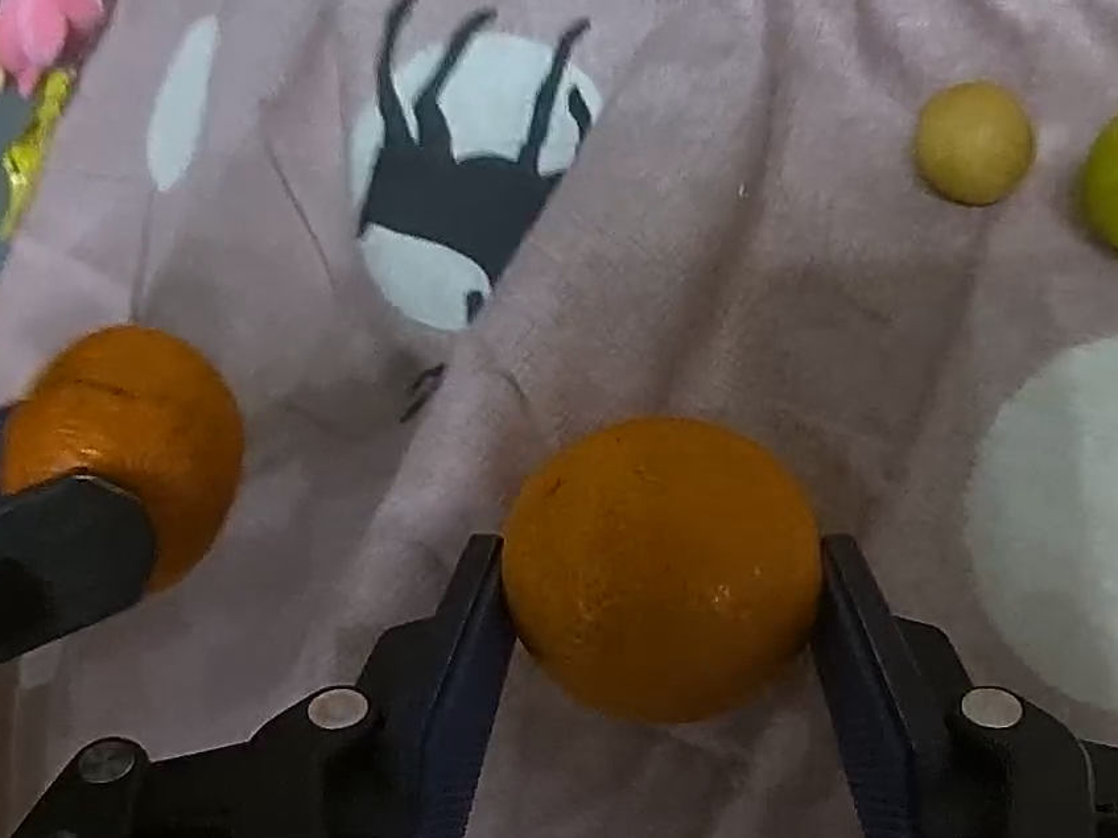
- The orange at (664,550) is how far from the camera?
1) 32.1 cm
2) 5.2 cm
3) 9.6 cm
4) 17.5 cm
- 3)
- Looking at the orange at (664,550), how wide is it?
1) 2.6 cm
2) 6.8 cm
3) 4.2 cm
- 3)
